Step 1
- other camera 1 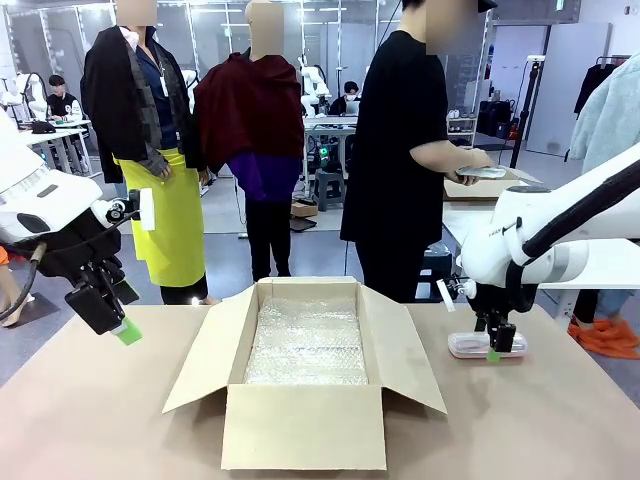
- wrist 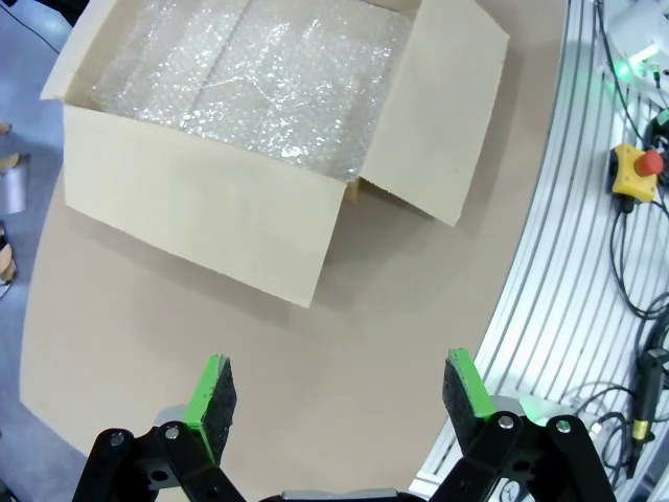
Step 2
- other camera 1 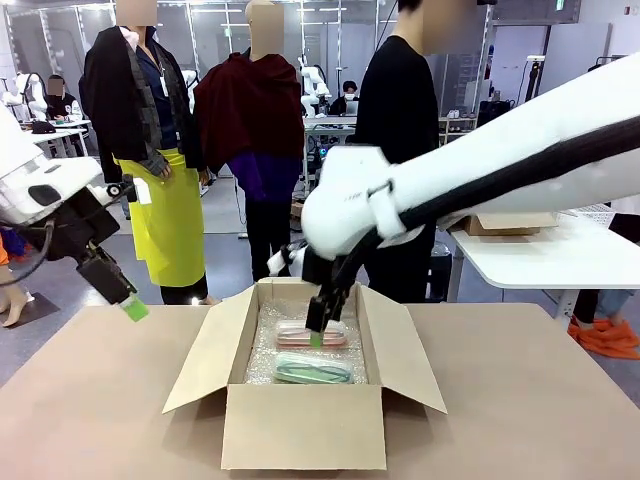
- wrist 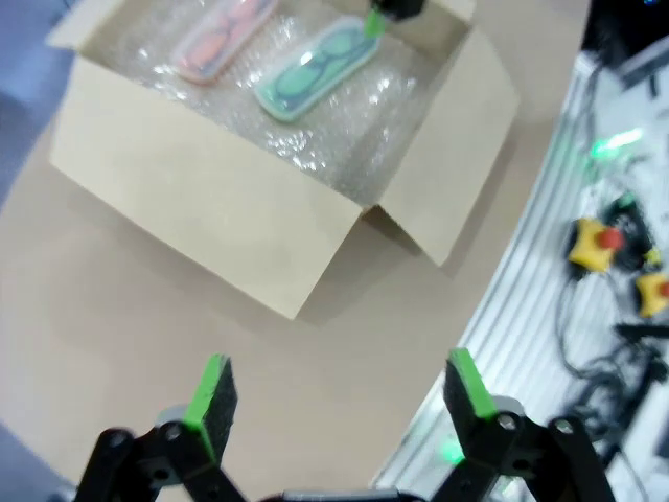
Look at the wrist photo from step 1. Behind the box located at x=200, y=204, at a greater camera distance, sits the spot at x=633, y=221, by 18 centimeters.
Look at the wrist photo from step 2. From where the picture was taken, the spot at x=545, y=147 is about 46 centimeters away.
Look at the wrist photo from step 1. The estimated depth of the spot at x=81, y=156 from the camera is 35 centimeters.
